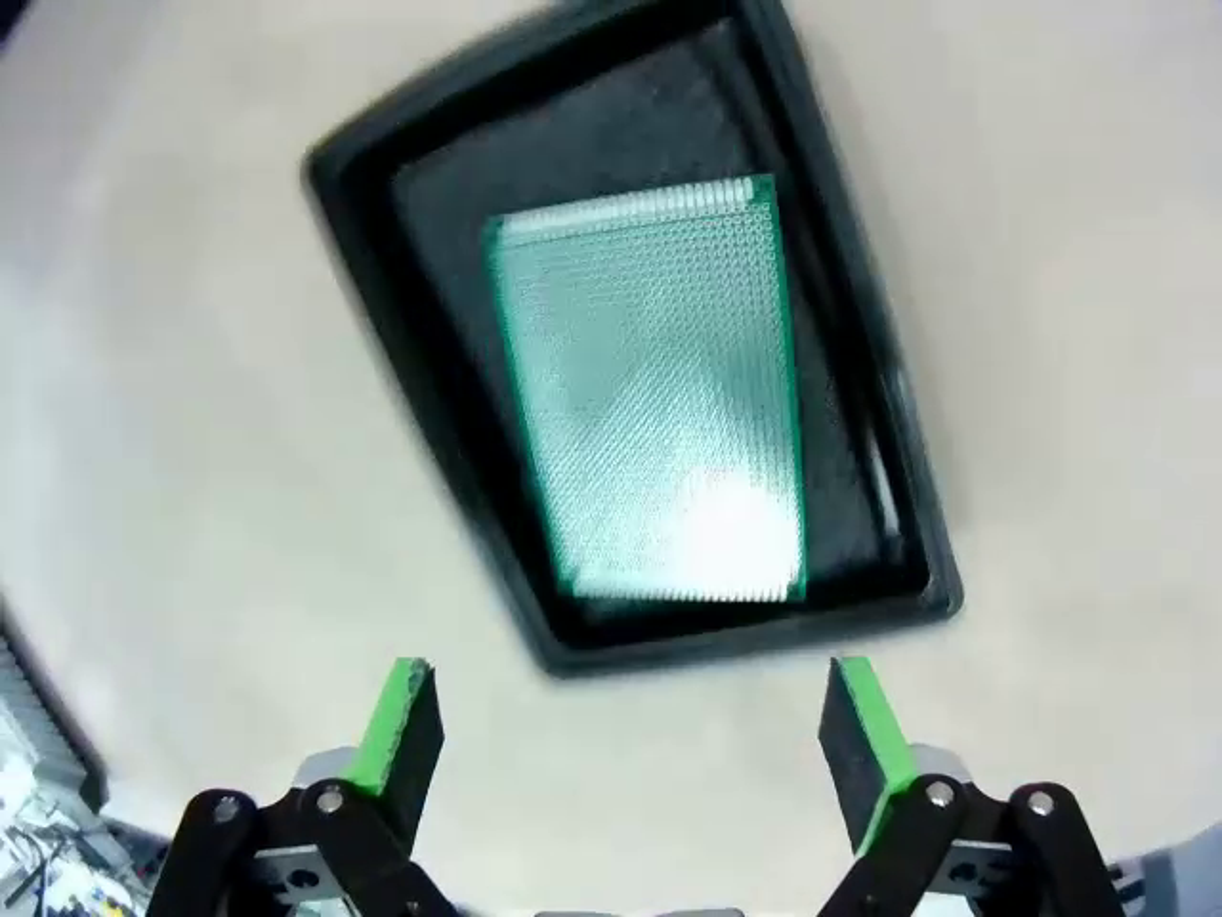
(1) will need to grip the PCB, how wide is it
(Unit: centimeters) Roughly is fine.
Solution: 8 cm
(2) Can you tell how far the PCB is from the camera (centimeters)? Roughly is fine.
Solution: 18 cm
